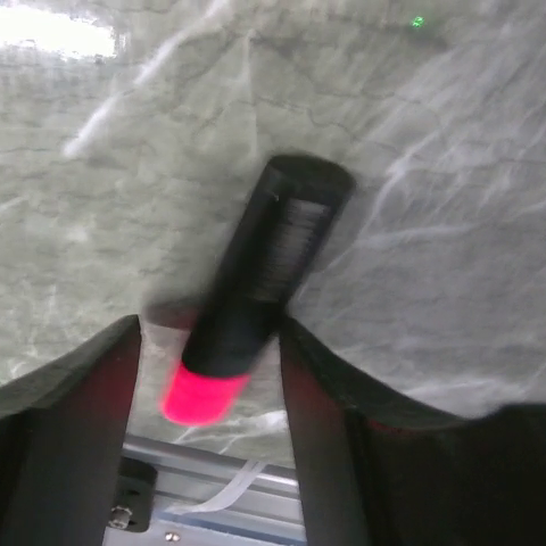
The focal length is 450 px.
width of the black marker at (302, 192)?
(1) 0.012 m (2) 0.023 m (3) 0.007 m
(2) 0.023 m

depth of the black marker at (302, 192)
(1) 0.106 m (2) 0.150 m
(1) 0.106 m

